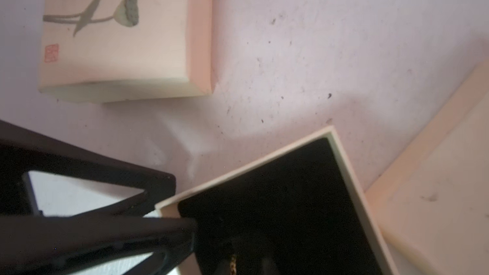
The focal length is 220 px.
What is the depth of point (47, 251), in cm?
6.1
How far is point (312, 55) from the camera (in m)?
0.126
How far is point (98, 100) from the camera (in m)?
0.143
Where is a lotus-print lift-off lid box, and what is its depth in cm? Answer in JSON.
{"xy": [128, 16], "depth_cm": 11.1}
